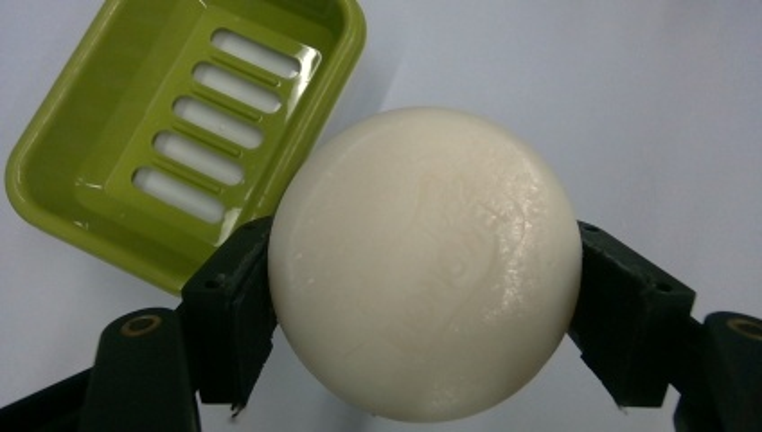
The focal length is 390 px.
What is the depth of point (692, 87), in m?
0.185
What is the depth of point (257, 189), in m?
0.162
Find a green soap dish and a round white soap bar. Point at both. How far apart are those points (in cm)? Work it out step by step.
Green soap dish: pixel (169, 135), depth ≈ 16.8 cm
Round white soap bar: pixel (426, 249), depth ≈ 7.2 cm
Offset across the image ≈ 10.8 cm
Depth offset = 16.8 - 7.2 = 9.6 cm
Straight-line distance = √(offset across the image² + depth offset²) = √(10.8² + 9.6²) = 14.4 cm
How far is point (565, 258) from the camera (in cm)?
7.4
